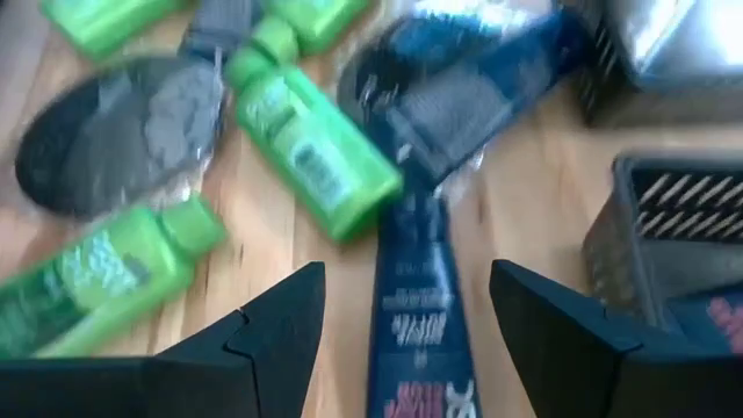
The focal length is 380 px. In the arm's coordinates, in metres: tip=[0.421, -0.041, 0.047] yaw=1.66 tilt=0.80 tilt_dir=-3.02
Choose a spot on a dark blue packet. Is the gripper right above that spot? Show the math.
Dark blue packet: at (466, 80)
Spot straight below the gripper: (411, 294)
Gap right in the image: about 0.025 m
Gap up in the image: about 0.090 m
Image right, in the arm's axes = (cos(yaw), sin(yaw)) = (cos(1.66), sin(1.66)) = (-0.089, 0.996)
Image up, in the arm's axes = (-sin(yaw), cos(yaw)) = (-0.996, -0.089)
Move = gap right * image right + gap up * image up = 0.025 * (-0.089, 0.996) + 0.090 * (-0.996, -0.089) = (-0.092, 0.017) m
New position = tip + move = (0.421, -0.041) + (-0.092, 0.017) = (0.329, -0.024) m
Distance to move = sqrt((-0.092)^2 + 0.017^2) = 0.094 m
Lined up (within 0.02 m)? 0.094 >= 0.02, so no
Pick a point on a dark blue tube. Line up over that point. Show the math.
Dark blue tube: at (413, 325)
Spot straight below the gripper: (411, 294)
Gap right in the image: about 0.000 m
Gap up in the image: about -0.010 m
Image right, in the arm's axes = (cos(yaw), sin(yaw)) = (cos(1.66), sin(1.66)) = (-0.089, 0.996)
Image up, in the arm's axes = (-sin(yaw), cos(yaw)) = (-0.996, -0.089)
Move = gap right * image right + gap up * image up = 0.000 * (-0.089, 0.996) + (-0.010) * (-0.996, -0.089) = (0.010, 0.001) m
New position = tip + move = (0.421, -0.041) + (0.010, 0.001) = (0.431, -0.040) m
Distance to move = sqrt(0.010^2 + 0.001^2) = 0.010 m
Lined up already (within 0.02 m)? 0.010 < 0.02, so yes
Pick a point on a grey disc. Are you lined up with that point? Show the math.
Grey disc: at (116, 132)
Spot straight below the gripper: (411, 294)
Gap right in the image: about -0.135 m
Gap up in the image: about 0.075 m
Image right, in the arm's axes = (cos(yaw), sin(yaw)) = (cos(1.66), sin(1.66)) = (-0.089, 0.996)
Image up, in the arm's axes = (-sin(yaw), cos(yaw)) = (-0.996, -0.089)
Move = gap right * image right + gap up * image up = -0.135 * (-0.089, 0.996) + 0.075 * (-0.996, -0.089) = (-0.063, -0.141) m
New position = tip + move = (0.421, -0.041) + (-0.063, -0.141) = (0.358, -0.182) m
Distance to move = sqrt((-0.063)^2 + (-0.141)^2) = 0.154 m
Lined up (within 0.02 m)? 0.154 >= 0.02, so no
